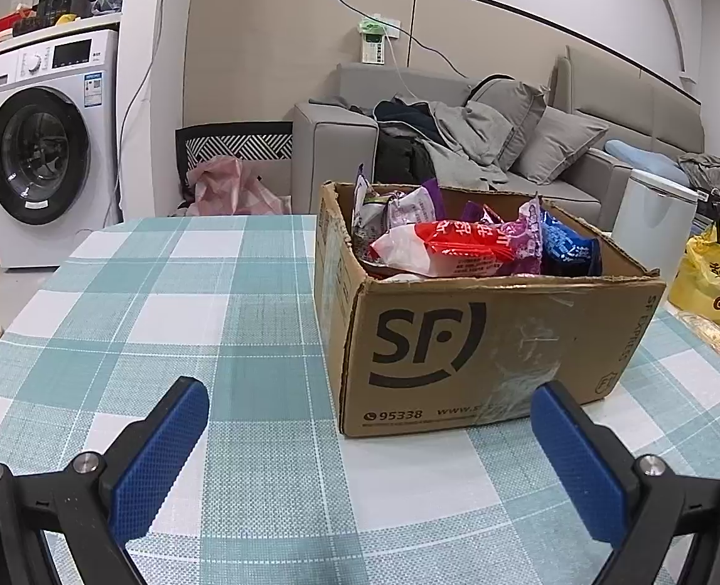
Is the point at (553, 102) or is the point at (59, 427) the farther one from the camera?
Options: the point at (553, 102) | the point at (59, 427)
the point at (553, 102)
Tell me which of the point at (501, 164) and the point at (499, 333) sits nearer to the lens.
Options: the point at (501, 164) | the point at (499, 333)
the point at (499, 333)
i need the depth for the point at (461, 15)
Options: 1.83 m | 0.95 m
1.83 m
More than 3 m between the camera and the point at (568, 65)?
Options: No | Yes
No
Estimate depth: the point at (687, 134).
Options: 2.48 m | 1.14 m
2.48 m
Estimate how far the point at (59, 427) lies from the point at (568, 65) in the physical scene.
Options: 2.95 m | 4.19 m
2.95 m
